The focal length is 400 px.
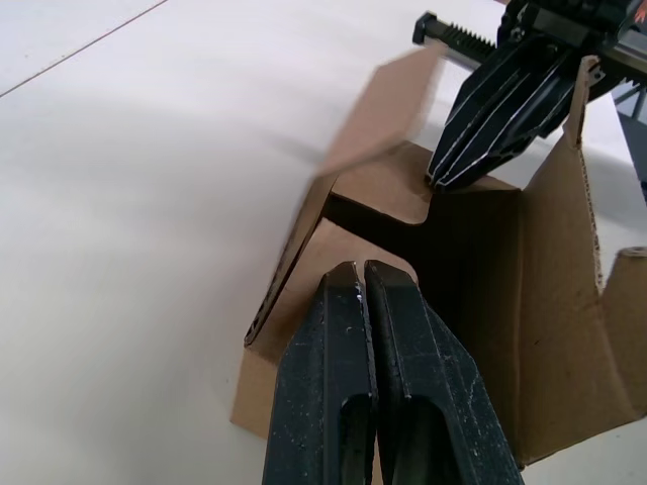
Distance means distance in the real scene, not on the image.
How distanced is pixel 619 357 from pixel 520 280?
47mm

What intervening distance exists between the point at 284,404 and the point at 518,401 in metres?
0.06

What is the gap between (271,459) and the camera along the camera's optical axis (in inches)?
2.04

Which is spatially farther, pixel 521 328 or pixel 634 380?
pixel 521 328

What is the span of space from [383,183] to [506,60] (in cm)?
6.6

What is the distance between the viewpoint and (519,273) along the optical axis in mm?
113

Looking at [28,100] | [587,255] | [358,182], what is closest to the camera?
[587,255]

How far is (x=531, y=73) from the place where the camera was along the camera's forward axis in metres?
0.14

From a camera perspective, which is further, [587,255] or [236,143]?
[236,143]

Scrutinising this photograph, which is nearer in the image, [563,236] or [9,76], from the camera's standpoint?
[563,236]

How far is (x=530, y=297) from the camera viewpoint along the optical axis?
10.0 centimetres

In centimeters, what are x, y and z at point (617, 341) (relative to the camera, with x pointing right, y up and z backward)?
(4.9, -1.7, -6.6)

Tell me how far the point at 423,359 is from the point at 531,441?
0.143 feet

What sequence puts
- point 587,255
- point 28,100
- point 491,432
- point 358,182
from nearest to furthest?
point 491,432
point 587,255
point 358,182
point 28,100

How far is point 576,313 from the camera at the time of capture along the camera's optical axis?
7.8 centimetres

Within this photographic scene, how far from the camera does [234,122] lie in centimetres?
21.7

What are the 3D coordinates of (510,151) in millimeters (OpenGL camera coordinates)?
(62, 30, -132)

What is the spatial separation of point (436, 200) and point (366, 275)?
0.210ft

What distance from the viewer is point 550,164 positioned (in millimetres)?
119

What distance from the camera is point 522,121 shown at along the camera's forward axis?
131mm

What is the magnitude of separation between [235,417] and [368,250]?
0.07 meters

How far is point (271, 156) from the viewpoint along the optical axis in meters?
0.21

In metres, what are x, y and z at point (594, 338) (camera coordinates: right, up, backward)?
(0.049, -0.018, -0.071)
